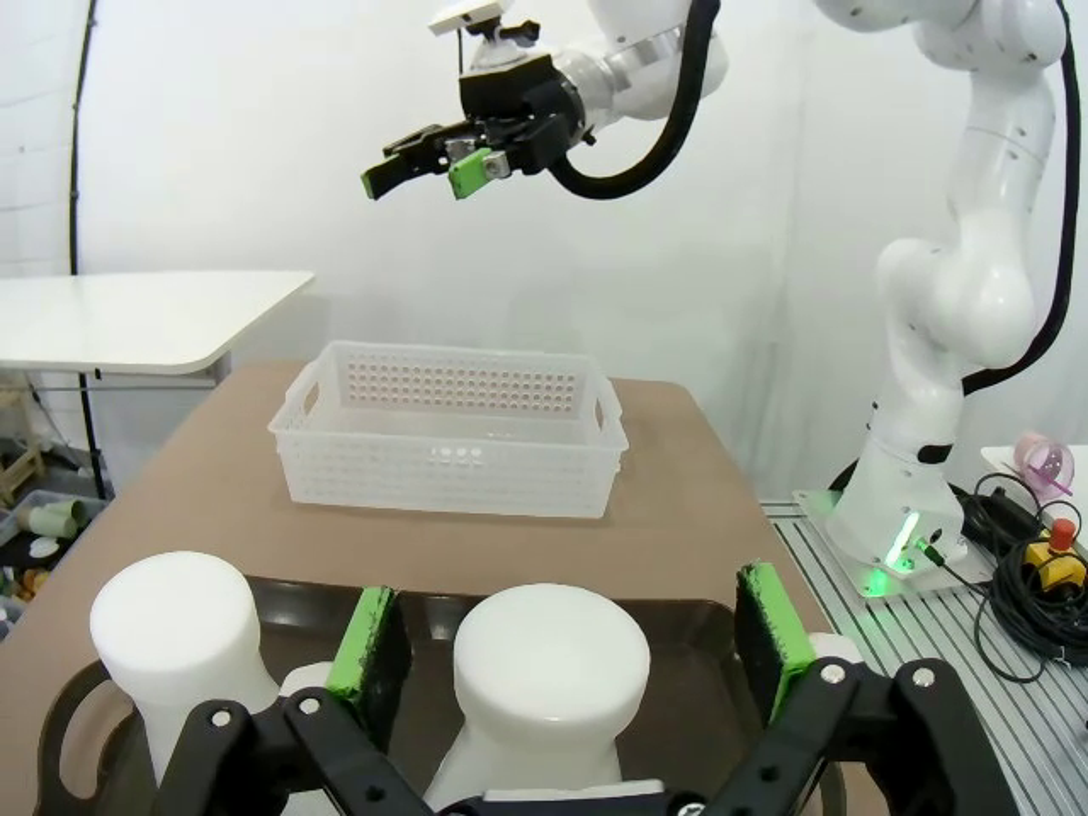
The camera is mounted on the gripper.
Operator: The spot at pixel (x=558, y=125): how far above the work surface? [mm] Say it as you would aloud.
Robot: Three hundred six millimetres.
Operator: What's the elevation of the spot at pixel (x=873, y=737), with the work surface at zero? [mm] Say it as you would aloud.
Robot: Two hundred fifteen millimetres.
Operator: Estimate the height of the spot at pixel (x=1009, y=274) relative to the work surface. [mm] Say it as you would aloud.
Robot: Two hundred fifty-four millimetres.
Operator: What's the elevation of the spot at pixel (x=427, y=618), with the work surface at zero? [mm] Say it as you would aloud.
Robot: Nineteen millimetres.
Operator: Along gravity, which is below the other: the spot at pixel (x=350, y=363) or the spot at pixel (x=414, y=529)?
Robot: The spot at pixel (x=414, y=529).
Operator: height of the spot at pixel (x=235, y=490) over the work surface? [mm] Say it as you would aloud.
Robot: Zero millimetres.
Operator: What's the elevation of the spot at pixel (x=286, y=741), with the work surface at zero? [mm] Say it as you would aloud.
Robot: Two hundred nine millimetres.
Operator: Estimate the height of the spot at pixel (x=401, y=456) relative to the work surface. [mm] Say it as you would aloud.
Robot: Fifty-six millimetres.
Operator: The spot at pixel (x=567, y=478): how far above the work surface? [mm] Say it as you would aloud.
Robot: Forty-three millimetres.
